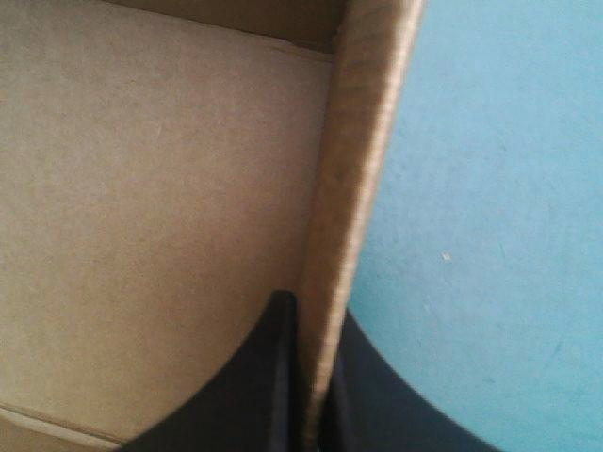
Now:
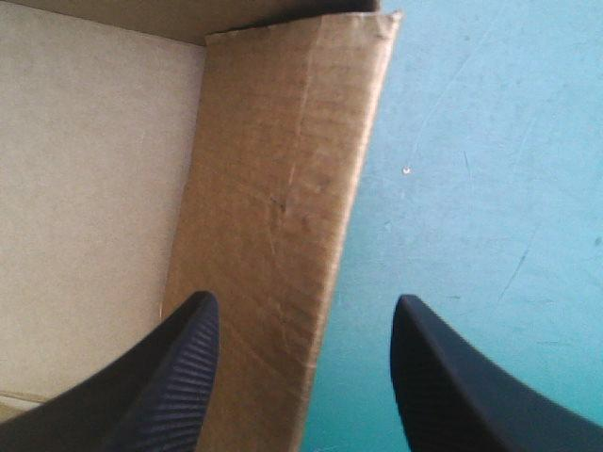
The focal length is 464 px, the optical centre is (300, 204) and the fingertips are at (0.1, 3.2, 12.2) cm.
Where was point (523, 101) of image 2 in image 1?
[556, 203]
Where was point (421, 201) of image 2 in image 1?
[459, 285]
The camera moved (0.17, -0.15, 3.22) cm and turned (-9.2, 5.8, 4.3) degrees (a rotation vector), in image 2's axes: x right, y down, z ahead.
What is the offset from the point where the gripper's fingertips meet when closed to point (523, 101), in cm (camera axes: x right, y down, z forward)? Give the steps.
Match in image 1: (556, 203)
Lens distortion: small
With the camera's turn undone = (556, 203) rotated by (9.2, -5.8, -4.3) degrees = (498, 113)
Shift in x = 498 − 523 = -25 px
Pixels from centre = 498 − 300 = 198 px
Depth = (focal length × move right − pixels from centre × move ahead) / shift = (464 × 0.17 − 198 × 3.22) / (-25) = (78.88 − 637.56) / (-25) = -558.68 / (-25) = 22.3 cm
Right of the camera ≈ 10.6 cm
Down from the camera ≈ -4.9 cm
From the fingertips = (right, down, depth) − fingertips = (10.6, -4.9, 22.3) − (0.1, 3.2, 12.2) = (10.5, -8.1, 10.1) cm
Between the fingers? no
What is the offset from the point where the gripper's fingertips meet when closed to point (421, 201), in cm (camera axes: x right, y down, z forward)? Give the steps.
Match in image 1: (459, 285)
Lens distortion: small
With the camera's turn undone = (459, 285) rotated by (9.2, -5.8, -4.3) degrees = (409, 199)
Shift in x = 409 − 421 = -12 px
Pixels from centre = 409 − 300 = 109 px
Depth = (focal length × move right − pixels from centre × move ahead) / shift = (464 × 0.17 − 109 × 3.22) / (-12) = (78.88 − 350.98) / (-12) = -272.1 / (-12) = 22.7 cm
Right of the camera = (x − centre x) × depth / focal length = (421 − 300) × 22.7 / 464 = 5.9 cm
Down from the camera = (y − centre y) × depth / focal length = (201 − 204) × 22.7 / 464 = -0.1 cm
From the fingertips = (right, down, depth) − fingertips = (5.9, -0.1, 22.7) − (0.1, 3.2, 12.2) = (5.8, -3.3, 10.5) cm
Between the fingers? no
